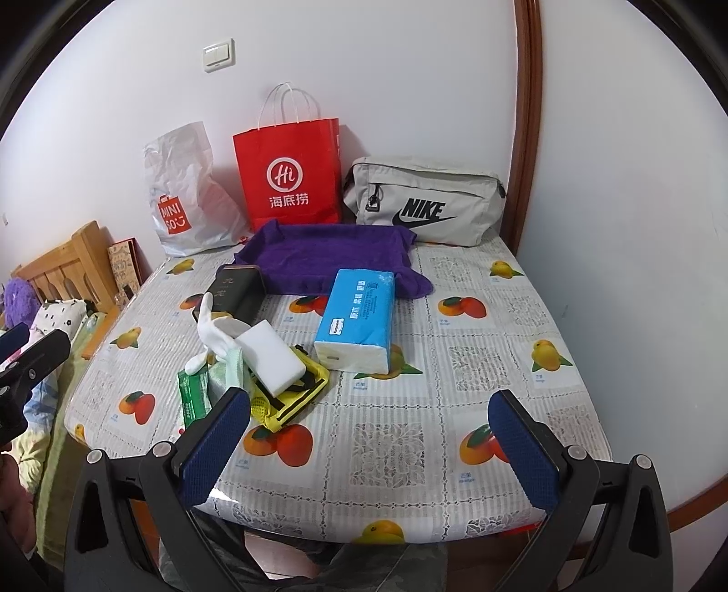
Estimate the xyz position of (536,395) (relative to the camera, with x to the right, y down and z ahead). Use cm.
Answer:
(22.1, 11.5, 31.4)

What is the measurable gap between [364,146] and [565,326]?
671 mm

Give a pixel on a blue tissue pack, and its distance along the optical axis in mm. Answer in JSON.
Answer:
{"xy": [356, 314], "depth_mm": 355}

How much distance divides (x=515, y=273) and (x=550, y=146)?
36.5 cm

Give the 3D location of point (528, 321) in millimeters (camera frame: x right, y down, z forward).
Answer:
(269, 19, 423)

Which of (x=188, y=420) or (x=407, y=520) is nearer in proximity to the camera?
(x=407, y=520)

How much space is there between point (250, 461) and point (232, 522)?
0.082 metres

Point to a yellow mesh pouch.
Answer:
(296, 401)

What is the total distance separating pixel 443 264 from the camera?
1.799 feet

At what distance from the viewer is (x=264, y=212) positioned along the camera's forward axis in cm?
62.4

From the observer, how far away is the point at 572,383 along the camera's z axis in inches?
12.63

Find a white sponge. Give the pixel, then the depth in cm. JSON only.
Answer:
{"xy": [270, 360], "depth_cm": 30.2}

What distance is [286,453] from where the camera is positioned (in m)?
0.272

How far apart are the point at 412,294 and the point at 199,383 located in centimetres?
35.3

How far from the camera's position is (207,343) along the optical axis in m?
0.312

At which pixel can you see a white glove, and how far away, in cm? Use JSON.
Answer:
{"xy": [213, 330], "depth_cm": 30.0}

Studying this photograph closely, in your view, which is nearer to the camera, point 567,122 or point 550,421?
point 550,421

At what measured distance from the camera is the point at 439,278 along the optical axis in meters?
0.516

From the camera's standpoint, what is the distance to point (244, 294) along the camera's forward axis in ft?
1.303

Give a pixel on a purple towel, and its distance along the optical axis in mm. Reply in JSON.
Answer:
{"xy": [323, 255], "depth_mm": 573}

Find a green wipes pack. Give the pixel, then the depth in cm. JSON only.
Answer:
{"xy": [192, 395], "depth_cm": 30.1}

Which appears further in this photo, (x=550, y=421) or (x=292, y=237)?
(x=292, y=237)

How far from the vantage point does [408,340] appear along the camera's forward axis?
0.400 m
